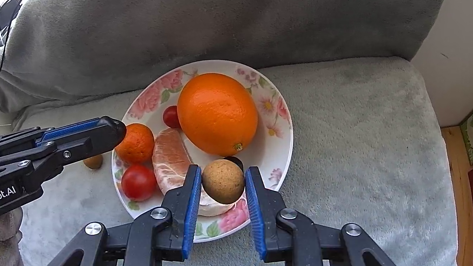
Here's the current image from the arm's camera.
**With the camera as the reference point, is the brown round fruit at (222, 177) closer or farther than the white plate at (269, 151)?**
closer

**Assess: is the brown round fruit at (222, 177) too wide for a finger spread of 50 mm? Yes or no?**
no

